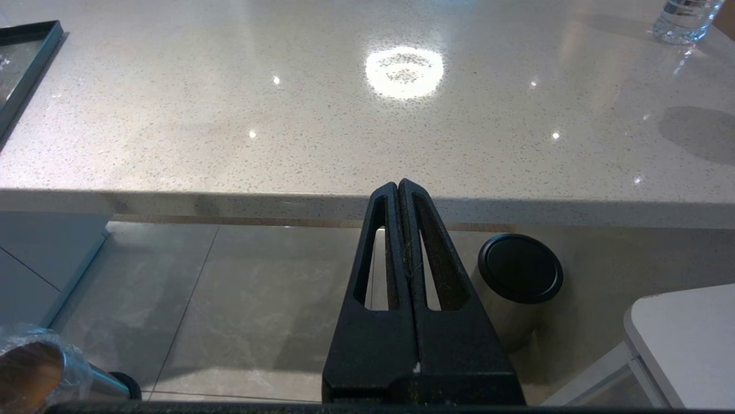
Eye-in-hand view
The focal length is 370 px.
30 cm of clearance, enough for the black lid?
yes

